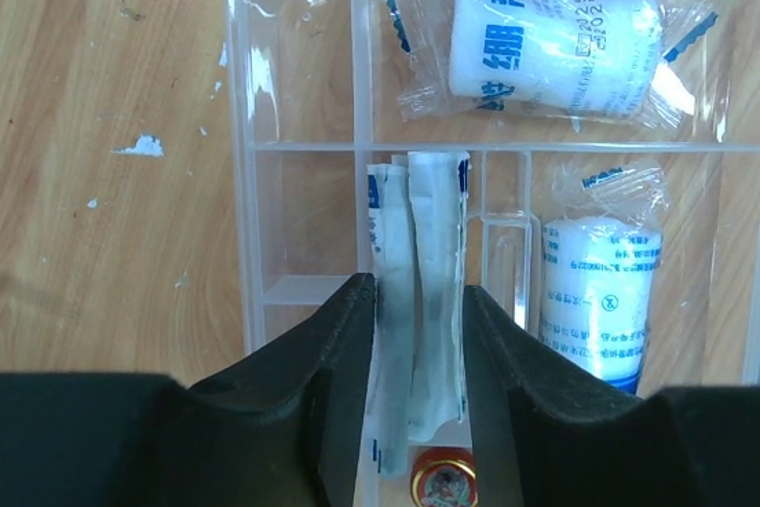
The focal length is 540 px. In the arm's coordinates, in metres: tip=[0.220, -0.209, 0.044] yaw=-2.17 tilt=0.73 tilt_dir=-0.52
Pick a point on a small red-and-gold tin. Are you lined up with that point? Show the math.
Small red-and-gold tin: pixel (442, 484)
Where the gripper would land if it went straight down: (416, 290)
Offset right in the picture ≈ 0.008 m
Offset up in the picture ≈ -0.078 m
Picture right, in the arm's axes = (cos(yaw), sin(yaw)) = (cos(-2.17), sin(-2.17)) = (-0.564, -0.826)
Picture up, in the arm's axes = (-sin(yaw), cos(yaw)) = (0.826, -0.564)
Move = offset right × picture right + offset up × picture up = 0.008 × (-0.564, -0.826) + (-0.078) × (0.826, -0.564) = (-0.069, 0.037) m
Target = tip + move = (0.220, -0.209) + (-0.069, 0.037) = (0.151, -0.172) m
Distance to move = √((-0.069)² + 0.037²) = 0.078 m
Lined up (within 0.02 m)? 0.078 ≥ 0.02, so no
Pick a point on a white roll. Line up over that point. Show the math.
White roll: pixel (580, 50)
Where the gripper would land if it went straight down: (416, 290)
Offset right in the picture ≈ 0.041 m
Offset up in the picture ≈ 0.064 m
Picture right, in the arm's axes = (cos(yaw), sin(yaw)) = (cos(-2.17), sin(-2.17)) = (-0.564, -0.826)
Picture up, in the arm's axes = (-sin(yaw), cos(yaw)) = (0.826, -0.564)
Move = offset right × picture right + offset up × picture up = 0.041 × (-0.564, -0.826) + 0.064 × (0.826, -0.564) = (0.030, -0.070) m
Target = tip + move = (0.220, -0.209) + (0.030, -0.070) = (0.250, -0.279) m
Distance to move = √(0.030² + (-0.070)²) = 0.076 m
Lined up before moving (within 0.02 m)? 0.076 ≥ 0.02, so no
